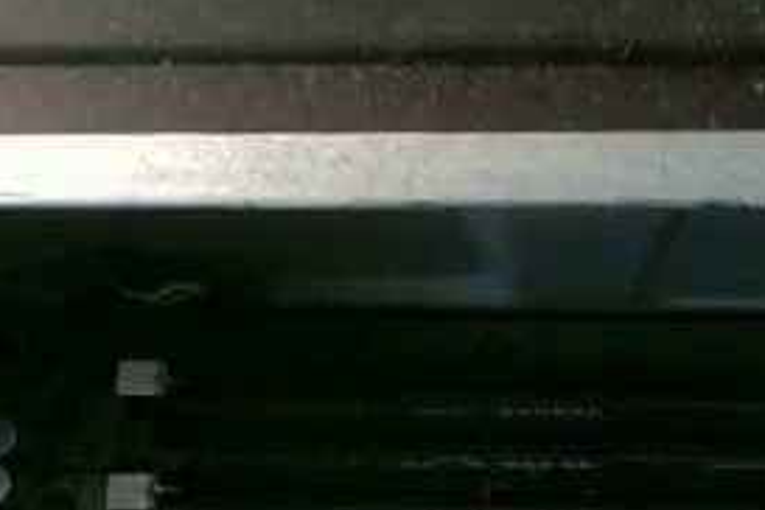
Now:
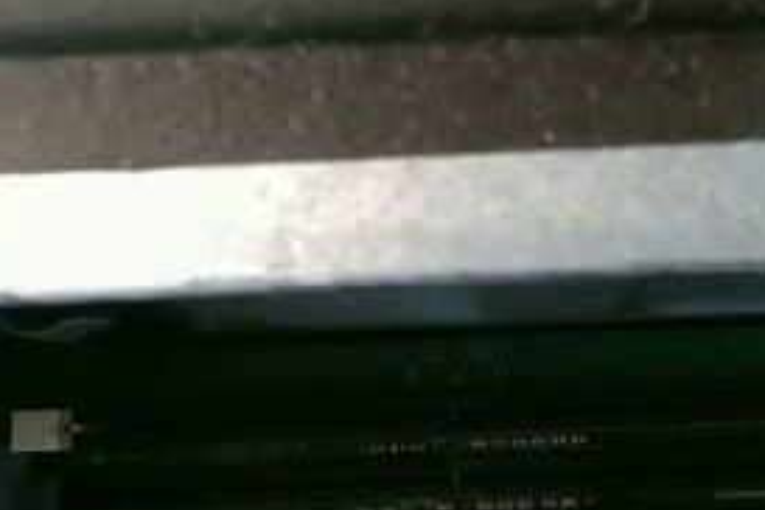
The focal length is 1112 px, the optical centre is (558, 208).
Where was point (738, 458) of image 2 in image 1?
[732, 434]
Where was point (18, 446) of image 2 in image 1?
[121, 390]
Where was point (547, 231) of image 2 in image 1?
[566, 179]
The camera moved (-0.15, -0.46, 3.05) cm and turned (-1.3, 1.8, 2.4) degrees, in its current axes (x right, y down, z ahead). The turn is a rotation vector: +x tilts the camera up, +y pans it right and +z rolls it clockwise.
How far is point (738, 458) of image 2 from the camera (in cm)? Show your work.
Same point in image 1: (732, 434)
Lens distortion: small
Corrected for the turn = (732, 434) rotated by (1.3, -1.8, -2.4) degrees = (704, 400)
Shift in y = 400 - 458 = -58 px
Pixels from centre = 400 - 208 = 192 px
Depth = (focal length * move down - pixels from centre * move ahead) / shift = (1112 * (-0.46) - 192 * 3.05) / (-58) = (-511.52 - 585.6) / (-58) = -1097.12 / (-58) = 18.9 cm
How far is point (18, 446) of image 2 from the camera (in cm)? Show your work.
Same point in image 1: (121, 390)
Lens distortion: small
Corrected for the turn = (121, 390) rotated by (1.3, -1.8, -2.4) degrees = (89, 385)
Shift in x = 89 - 18 = 71 px
Pixels from centre = 89 - 558 = -469 px
Depth = (focal length * move right - pixels from centre * move ahead) / shift = (1112 * (-0.15) - (-469) * 3.05) / 71 = (-166.8 - (-1430.45)) / 71 = 1263.65 / 71 = 17.8 cm
